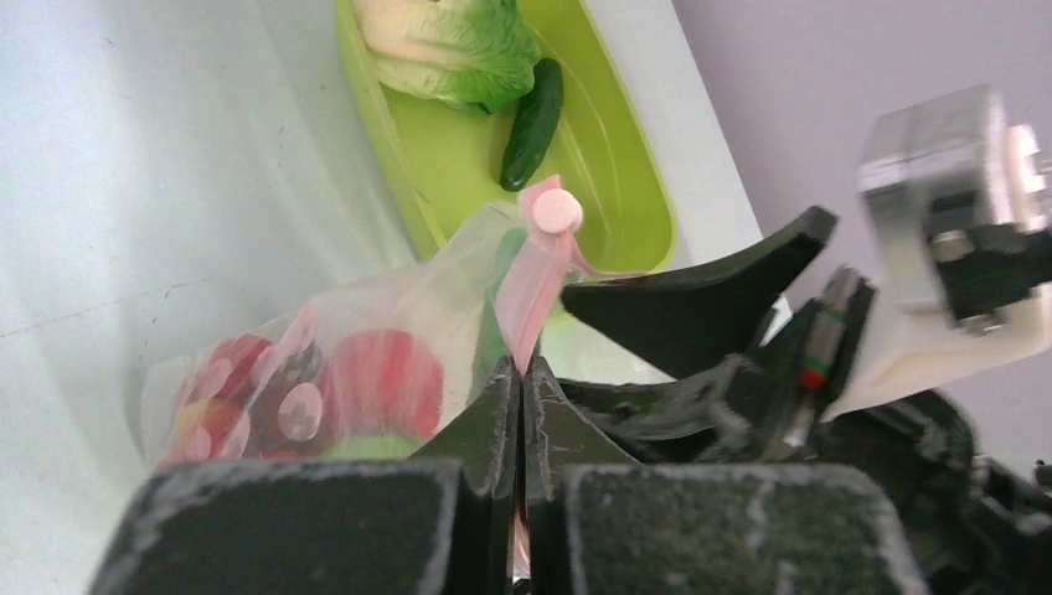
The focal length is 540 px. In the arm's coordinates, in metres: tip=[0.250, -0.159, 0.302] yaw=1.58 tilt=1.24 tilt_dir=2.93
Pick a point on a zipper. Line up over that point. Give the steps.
Zipper: pixel (536, 291)
Going straight down, the gripper lands at: (307, 427)
Error right in the picture ≈ 0.000 m
Error up in the picture ≈ 0.021 m
Picture right, in the arm's axes = (cos(yaw), sin(yaw)) = (cos(1.58), sin(1.58)) = (-0.009, 1.000)
Picture up, in the arm's axes = (-sin(yaw), cos(yaw)) = (-1.000, -0.009)
Move = error right × picture right + error up × picture up = 0.000 × (-0.009, 1.000) + 0.021 × (-1.000, -0.009) = (-0.021, 0.000) m
Target = tip + move = (0.250, -0.159) + (-0.021, 0.000) = (0.229, -0.159) m
Distance to move = √((-0.021)² + 0.000²) = 0.021 m
Already lined up (within 0.02 m)? 0.021 ≥ 0.02, so no
